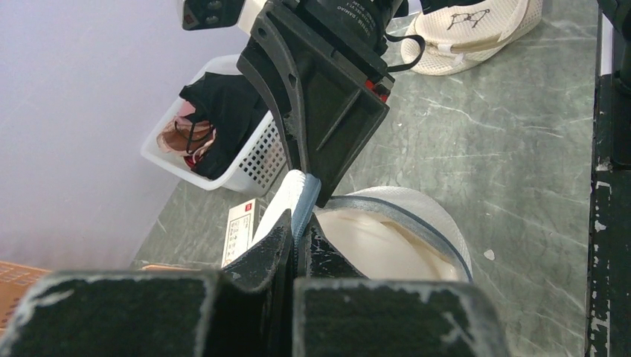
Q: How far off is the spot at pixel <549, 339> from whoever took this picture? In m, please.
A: roughly 0.252 m
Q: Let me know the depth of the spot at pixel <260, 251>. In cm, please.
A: roughly 9.5 cm
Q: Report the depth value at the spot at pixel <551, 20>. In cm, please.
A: roughly 41.1 cm
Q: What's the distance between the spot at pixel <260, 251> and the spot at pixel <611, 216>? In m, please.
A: roughly 0.323 m
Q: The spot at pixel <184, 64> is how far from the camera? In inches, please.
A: roughly 28.5 in
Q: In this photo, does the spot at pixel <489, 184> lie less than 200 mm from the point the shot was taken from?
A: nope
